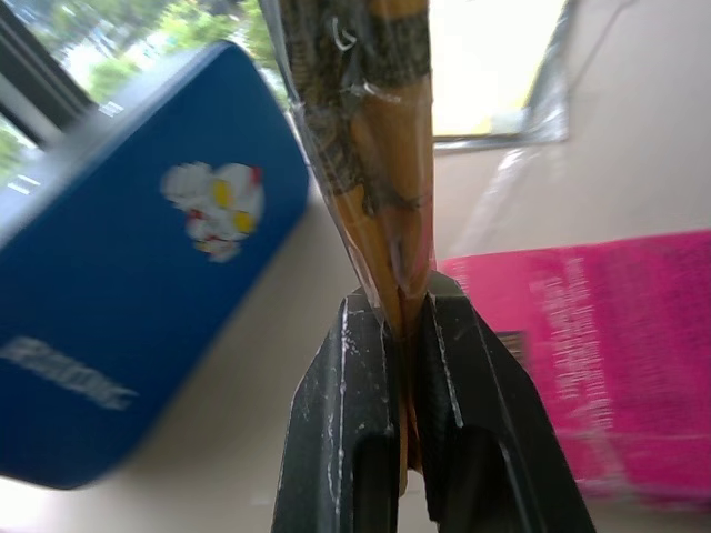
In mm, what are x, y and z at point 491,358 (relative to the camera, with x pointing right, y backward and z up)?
(20, -63, -13)

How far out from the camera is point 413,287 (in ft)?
0.214

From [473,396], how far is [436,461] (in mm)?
12

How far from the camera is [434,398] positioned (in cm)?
6.1

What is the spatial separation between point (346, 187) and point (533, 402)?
3.9 cm

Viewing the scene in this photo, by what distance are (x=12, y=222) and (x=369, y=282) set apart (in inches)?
10.13

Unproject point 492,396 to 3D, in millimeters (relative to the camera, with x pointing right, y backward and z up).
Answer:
(19, -59, -18)

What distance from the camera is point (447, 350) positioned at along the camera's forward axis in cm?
6.4

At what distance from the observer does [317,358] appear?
6.7 cm

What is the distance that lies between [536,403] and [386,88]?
4.7 centimetres

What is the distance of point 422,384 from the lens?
0.218 ft

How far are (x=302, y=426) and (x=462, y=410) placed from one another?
0.85 inches

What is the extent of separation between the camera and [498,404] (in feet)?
0.193

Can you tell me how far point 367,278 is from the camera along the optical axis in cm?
6.5

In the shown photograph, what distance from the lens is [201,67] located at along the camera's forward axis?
28.7cm

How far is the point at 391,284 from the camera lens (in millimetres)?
64

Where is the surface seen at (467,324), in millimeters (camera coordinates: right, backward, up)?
(17, -68, -9)
